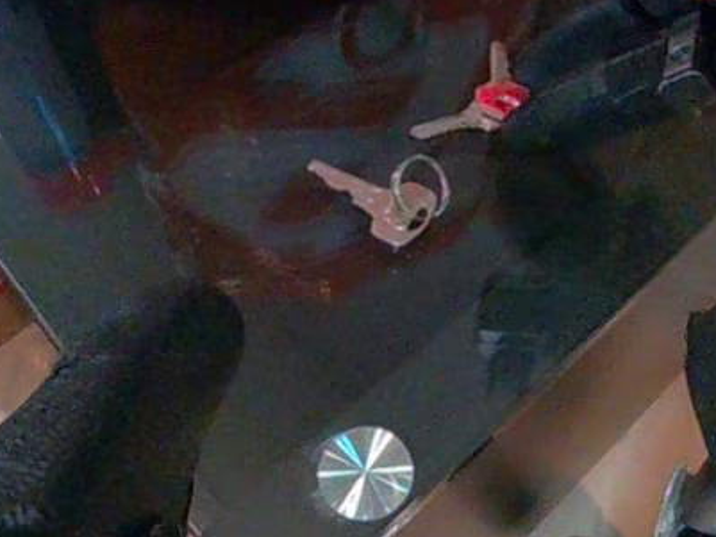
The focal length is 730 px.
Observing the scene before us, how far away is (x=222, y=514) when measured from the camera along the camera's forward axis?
0.215 m

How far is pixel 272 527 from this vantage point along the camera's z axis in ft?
0.694

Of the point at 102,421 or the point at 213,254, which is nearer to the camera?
the point at 102,421

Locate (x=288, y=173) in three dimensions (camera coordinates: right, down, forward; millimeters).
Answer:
(-27, -36, 279)

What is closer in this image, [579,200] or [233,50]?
[579,200]

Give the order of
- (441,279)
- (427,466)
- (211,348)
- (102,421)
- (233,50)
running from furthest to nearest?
(233,50) > (441,279) > (427,466) > (211,348) > (102,421)

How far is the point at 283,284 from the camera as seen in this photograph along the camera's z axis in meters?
0.253

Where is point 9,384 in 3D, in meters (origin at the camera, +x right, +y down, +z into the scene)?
(-0.395, 0.132, 0.838)

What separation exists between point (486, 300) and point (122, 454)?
7.28 inches

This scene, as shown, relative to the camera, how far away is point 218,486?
22.0 centimetres

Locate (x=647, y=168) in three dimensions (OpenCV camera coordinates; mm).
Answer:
(107, -37, 263)

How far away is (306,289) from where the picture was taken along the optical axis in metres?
0.251

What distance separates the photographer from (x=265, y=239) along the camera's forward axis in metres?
0.264

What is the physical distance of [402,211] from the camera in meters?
0.259

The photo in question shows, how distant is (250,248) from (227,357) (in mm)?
168

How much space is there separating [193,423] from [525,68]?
224 mm

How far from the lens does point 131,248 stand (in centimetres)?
26.9

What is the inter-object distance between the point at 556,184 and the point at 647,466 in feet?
1.879

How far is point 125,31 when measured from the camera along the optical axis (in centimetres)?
33.3

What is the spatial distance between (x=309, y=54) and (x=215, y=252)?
0.344 ft

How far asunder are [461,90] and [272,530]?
18.3 centimetres

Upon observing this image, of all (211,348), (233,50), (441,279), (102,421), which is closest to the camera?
(102,421)
